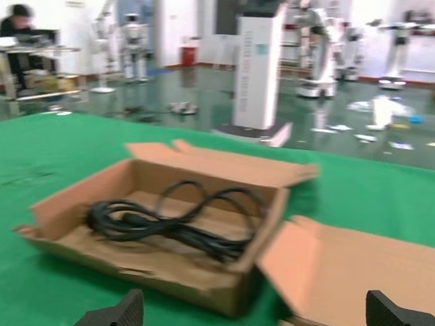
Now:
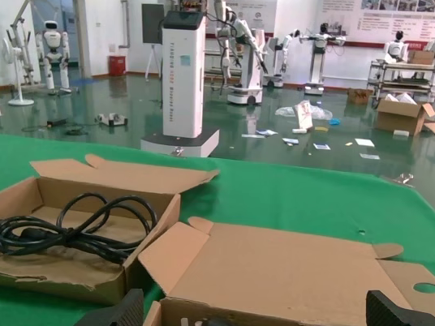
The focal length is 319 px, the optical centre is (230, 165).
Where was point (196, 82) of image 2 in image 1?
[271, 72]
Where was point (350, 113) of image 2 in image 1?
[432, 110]
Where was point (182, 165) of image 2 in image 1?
[273, 156]
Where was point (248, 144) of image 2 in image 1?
[316, 139]
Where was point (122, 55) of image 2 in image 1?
[193, 46]
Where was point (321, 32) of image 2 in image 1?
[405, 20]
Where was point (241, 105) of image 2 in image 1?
[311, 98]
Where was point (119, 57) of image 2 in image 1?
[191, 48]
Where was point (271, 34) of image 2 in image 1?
[347, 23]
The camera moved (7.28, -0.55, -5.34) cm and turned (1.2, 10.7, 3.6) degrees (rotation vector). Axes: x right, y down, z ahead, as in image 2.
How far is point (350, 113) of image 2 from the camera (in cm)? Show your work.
Match in image 1: (432, 110)
Lens distortion: small
Corrected for the turn = (432, 110) rotated by (-1.2, -10.7, -3.6) degrees = (353, 112)
Shift in x = 353 - 350 = 3 px, too small to triangulate
Estimated depth ≈ 530.4 cm
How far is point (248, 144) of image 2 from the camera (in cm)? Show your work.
Match in image 1: (316, 139)
Lens distortion: small
Corrected for the turn = (316, 139) rotated by (-1.2, -10.7, -3.6) degrees = (253, 143)
Shift in x = 253 - 248 = 5 px, too small to triangulate
Estimated depth ≈ 348.9 cm
